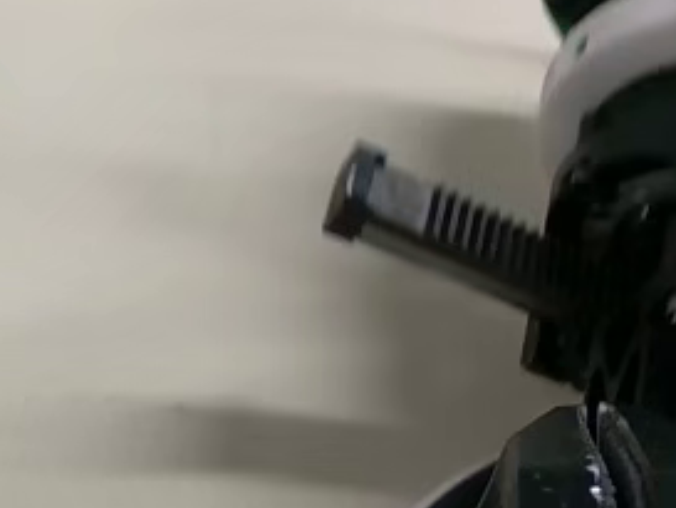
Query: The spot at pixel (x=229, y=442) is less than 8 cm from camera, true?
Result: No
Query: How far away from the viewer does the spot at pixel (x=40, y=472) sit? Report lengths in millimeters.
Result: 156 mm
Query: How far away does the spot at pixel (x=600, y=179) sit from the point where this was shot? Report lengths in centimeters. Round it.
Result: 15 cm
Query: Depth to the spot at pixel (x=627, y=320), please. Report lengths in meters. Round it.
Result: 0.15 m
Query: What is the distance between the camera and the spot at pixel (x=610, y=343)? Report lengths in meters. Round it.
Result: 0.15 m
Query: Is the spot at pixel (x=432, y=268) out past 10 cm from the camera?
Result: Yes
